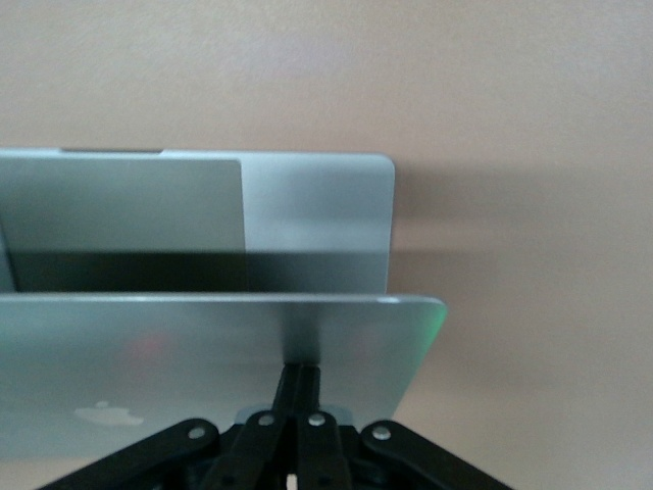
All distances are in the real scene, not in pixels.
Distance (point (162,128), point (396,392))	17.9 centimetres
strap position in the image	no strap in view
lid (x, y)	(204,337)
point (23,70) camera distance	20.0 centimetres
